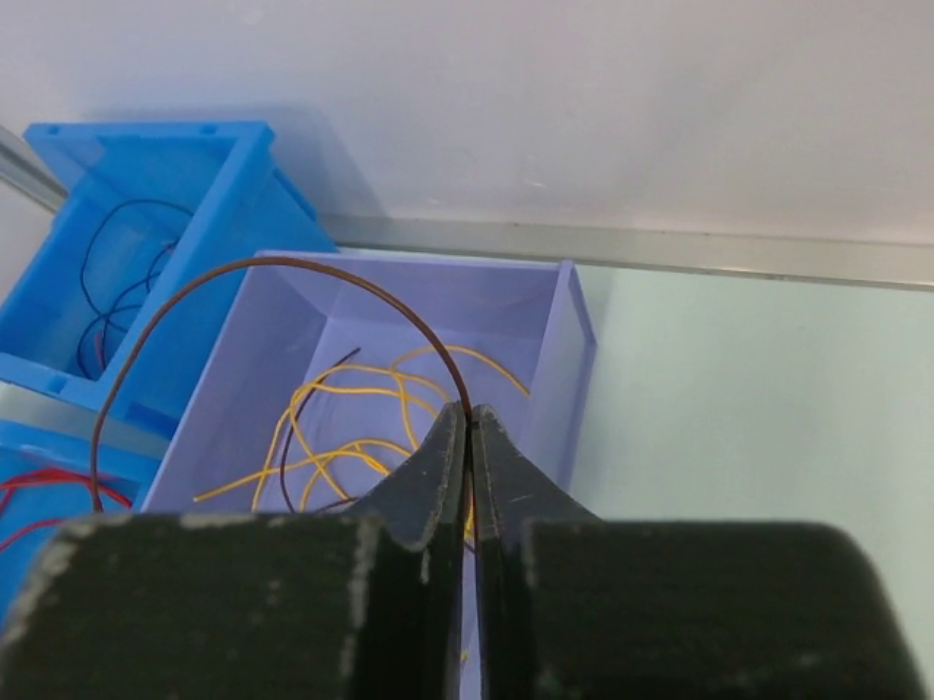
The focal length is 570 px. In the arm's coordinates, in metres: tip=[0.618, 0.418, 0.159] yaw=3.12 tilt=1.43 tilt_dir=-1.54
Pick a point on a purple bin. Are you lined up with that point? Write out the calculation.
Purple bin: at (296, 321)
Where the gripper would land if it went straight down: (571, 529)
Offset right in the picture ≈ -0.138 m
Offset up in the picture ≈ 0.118 m
Picture right, in the arm's axes = (cos(yaw), sin(yaw)) = (cos(3.12), sin(3.12)) = (-1.000, 0.022)
Picture up, in the arm's axes = (-sin(yaw), cos(yaw)) = (-0.022, -1.000)
Move = offset right · picture right + offset up · picture up = -0.138 · (-1.000, 0.022) + 0.118 · (-0.022, -1.000) = (0.135, -0.121) m
Target = tip + move = (0.618, 0.418) + (0.135, -0.121) = (0.753, 0.297) m
Distance to move = √(0.135² + (-0.121)²) = 0.181 m
Lined up (within 0.02 m)? 0.181 ≥ 0.02, so no
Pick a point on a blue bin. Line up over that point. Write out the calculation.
Blue bin: at (172, 200)
Where the gripper would land if it went straight down: (571, 529)
Offset right in the picture ≈ -0.229 m
Offset up in the picture ≈ 0.215 m
Picture right, in the arm's axes = (cos(yaw), sin(yaw)) = (cos(3.12), sin(3.12)) = (-1.000, 0.022)
Picture up, in the arm's axes = (-sin(yaw), cos(yaw)) = (-0.022, -1.000)
Move = offset right · picture right + offset up · picture up = -0.229 · (-1.000, 0.022) + 0.215 · (-0.022, -1.000) = (0.224, -0.220) m
Target = tip + move = (0.618, 0.418) + (0.224, -0.220) = (0.842, 0.198) m
Distance to move = √(0.224² + (-0.220)²) = 0.314 m
Lined up to begin with (within 0.02 m)? 0.314 ≥ 0.02, so no
